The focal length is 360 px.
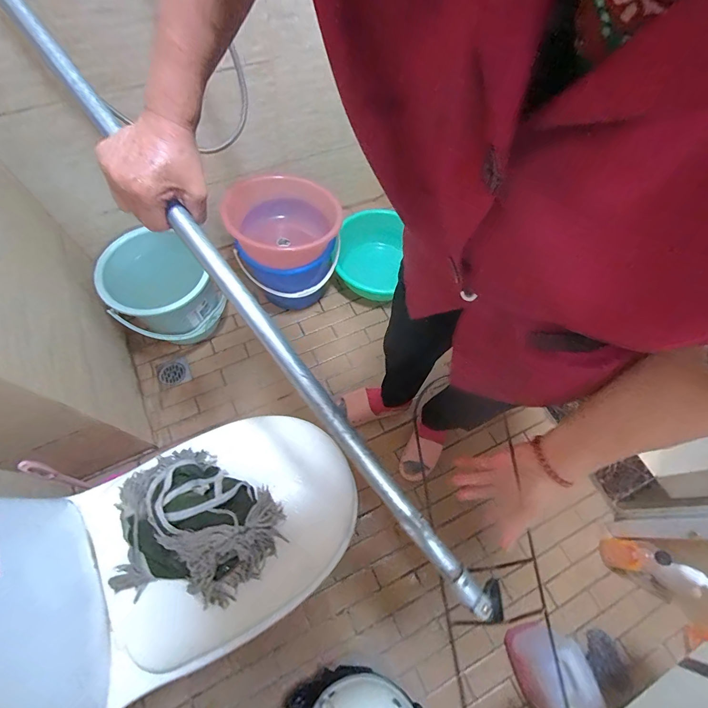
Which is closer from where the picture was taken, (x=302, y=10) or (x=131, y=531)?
(x=131, y=531)

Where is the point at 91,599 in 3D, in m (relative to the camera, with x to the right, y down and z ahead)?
(-0.446, 0.416, 0.617)

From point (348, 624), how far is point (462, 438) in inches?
22.93

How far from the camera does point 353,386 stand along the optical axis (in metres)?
1.16

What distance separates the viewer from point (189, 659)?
550 mm

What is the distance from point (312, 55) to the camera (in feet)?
3.35

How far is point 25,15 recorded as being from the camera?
0.38m

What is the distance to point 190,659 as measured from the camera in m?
0.55

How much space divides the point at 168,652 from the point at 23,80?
3.823 ft

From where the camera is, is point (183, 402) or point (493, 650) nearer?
point (493, 650)

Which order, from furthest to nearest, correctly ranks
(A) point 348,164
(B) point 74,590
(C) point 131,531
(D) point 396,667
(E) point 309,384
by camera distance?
(A) point 348,164 > (D) point 396,667 > (B) point 74,590 > (C) point 131,531 > (E) point 309,384

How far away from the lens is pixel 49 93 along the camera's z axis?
808mm

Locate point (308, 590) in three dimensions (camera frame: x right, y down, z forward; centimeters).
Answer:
(-7.6, 39.8, 61.4)

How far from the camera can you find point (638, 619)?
945mm

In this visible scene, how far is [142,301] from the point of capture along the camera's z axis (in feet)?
3.21

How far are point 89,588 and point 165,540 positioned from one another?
10.13 inches

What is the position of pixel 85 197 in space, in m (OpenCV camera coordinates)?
(-0.693, -0.405, 0.938)

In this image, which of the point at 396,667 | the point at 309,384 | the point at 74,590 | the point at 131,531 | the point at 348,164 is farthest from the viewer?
the point at 348,164

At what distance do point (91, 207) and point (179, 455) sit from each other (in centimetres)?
77.8

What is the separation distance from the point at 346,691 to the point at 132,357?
41.14 inches

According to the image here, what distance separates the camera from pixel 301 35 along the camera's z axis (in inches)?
37.56

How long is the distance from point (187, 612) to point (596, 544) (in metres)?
1.05

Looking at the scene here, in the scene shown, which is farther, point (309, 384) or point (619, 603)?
point (619, 603)
